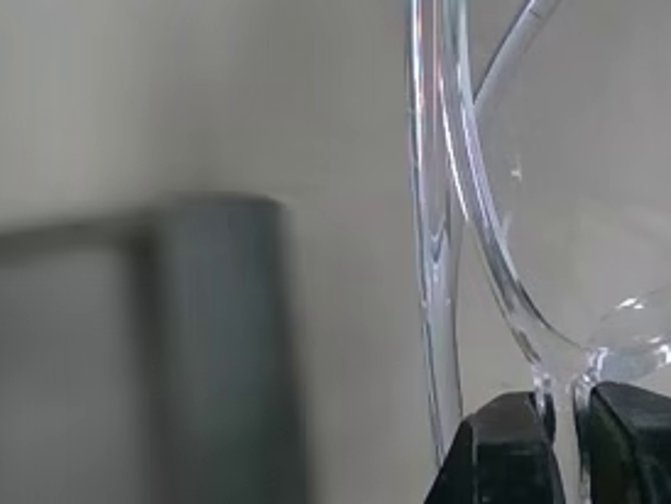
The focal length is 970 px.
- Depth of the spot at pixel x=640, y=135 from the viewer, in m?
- 0.166m from the camera.
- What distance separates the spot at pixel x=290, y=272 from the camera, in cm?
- Somewhere near 17.9cm.
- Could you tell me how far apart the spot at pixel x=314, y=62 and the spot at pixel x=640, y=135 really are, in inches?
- roughly 2.4in
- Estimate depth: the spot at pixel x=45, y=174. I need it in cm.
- It's about 18.9cm away.
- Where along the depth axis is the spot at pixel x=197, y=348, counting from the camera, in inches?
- Roughly 7.0in from the viewpoint.
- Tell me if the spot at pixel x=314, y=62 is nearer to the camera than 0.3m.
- Yep.
